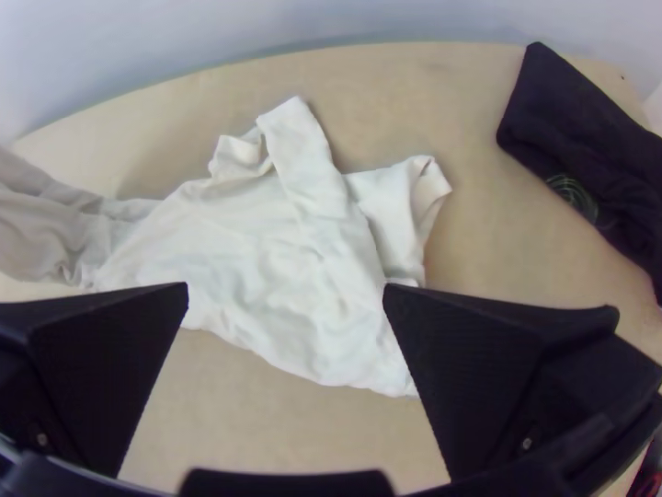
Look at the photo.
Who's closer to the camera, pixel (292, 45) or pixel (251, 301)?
pixel (251, 301)
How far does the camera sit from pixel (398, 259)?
Maybe 22.8 cm.
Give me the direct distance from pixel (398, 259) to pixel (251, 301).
Just about 12.8 cm.
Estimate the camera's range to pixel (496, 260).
Its depth is about 24.3 cm.
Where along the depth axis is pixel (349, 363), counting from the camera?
It's roughly 23.0 cm from the lens.
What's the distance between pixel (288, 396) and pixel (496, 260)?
That's roughly 21.2 cm.
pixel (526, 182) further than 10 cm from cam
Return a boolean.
True
